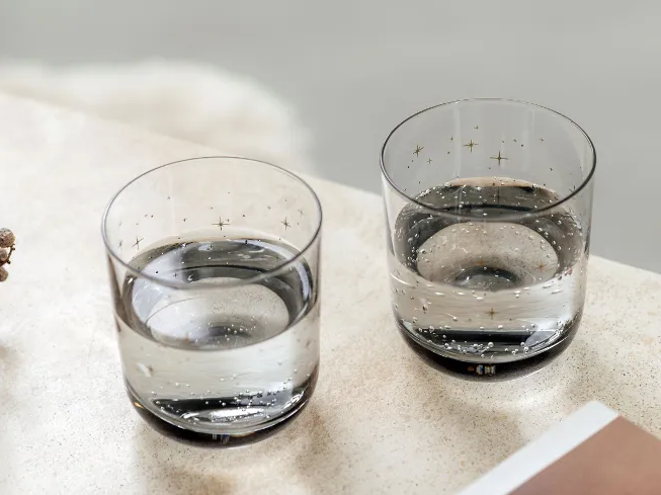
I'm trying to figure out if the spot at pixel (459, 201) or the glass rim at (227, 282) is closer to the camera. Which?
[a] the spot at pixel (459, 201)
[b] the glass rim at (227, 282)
b
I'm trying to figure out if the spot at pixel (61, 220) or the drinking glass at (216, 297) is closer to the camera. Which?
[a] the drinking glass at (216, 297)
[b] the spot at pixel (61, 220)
a
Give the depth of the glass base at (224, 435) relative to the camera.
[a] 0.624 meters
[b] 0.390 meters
a
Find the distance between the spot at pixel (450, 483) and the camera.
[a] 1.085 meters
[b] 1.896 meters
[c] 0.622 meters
c
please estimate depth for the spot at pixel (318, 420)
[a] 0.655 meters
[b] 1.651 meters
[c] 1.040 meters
a
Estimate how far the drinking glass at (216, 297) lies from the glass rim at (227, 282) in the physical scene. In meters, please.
0.015 meters
